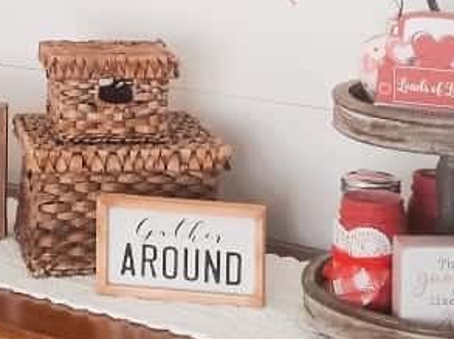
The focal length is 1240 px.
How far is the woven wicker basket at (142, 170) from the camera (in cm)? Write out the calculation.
Opposite edges: (20, 169), (229, 169)
Actual span: about 26.9 cm
Span in pixels = 229 - 20 = 209 px
Distance = focal length * actual span / span in pixels = 1240 * 26.9 / 209 = 159.6 cm
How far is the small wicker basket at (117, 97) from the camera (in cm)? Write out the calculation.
Opposite edges: (40, 65), (178, 65)
Actual span: about 18.3 cm
Span in pixels = 178 - 40 = 138 px
Distance = focal length * actual span / span in pixels = 1240 * 18.3 / 138 = 164.4 cm
